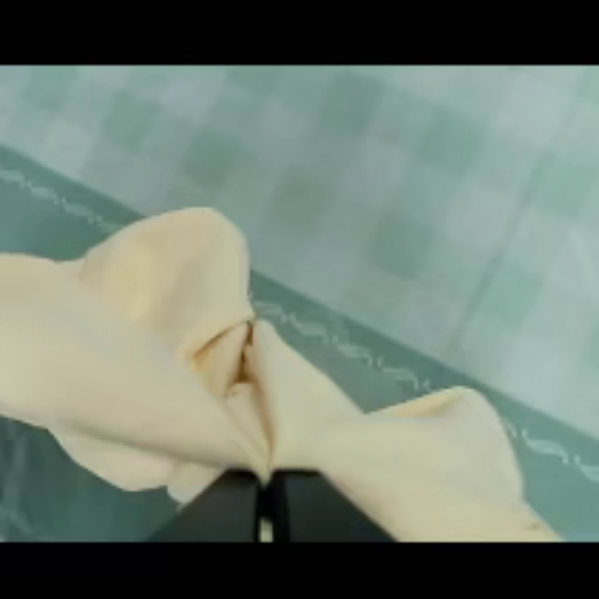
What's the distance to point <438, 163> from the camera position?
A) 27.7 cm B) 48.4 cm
B) 48.4 cm
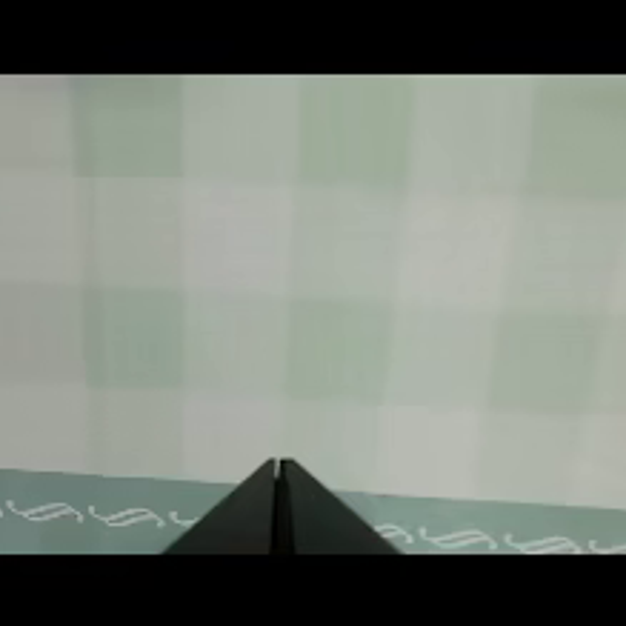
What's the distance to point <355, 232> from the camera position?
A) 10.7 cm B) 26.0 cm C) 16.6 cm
B) 26.0 cm
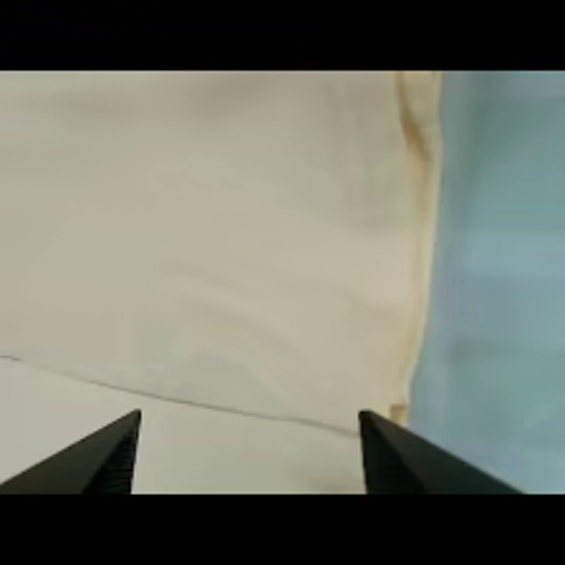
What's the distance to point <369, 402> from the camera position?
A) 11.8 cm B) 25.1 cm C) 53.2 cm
B) 25.1 cm
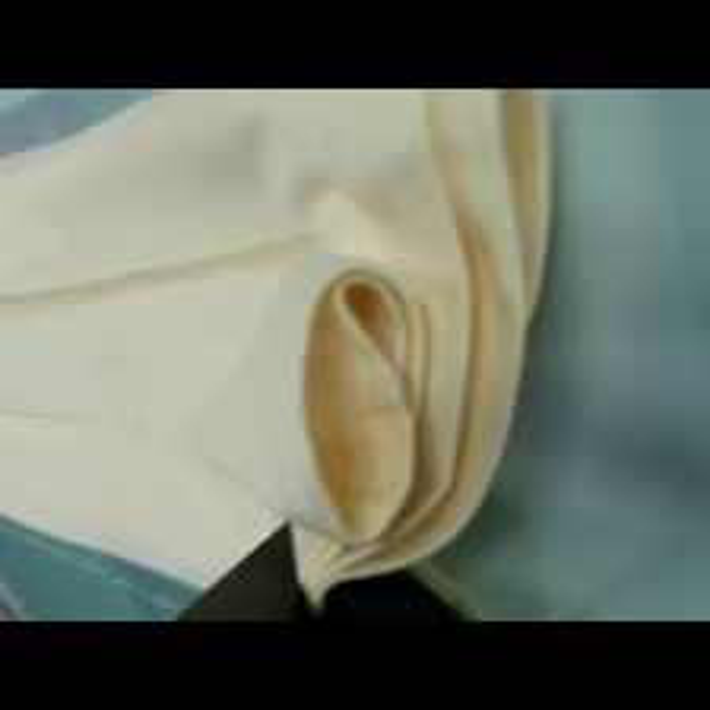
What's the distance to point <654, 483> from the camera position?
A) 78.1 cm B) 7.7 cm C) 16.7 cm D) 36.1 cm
C) 16.7 cm
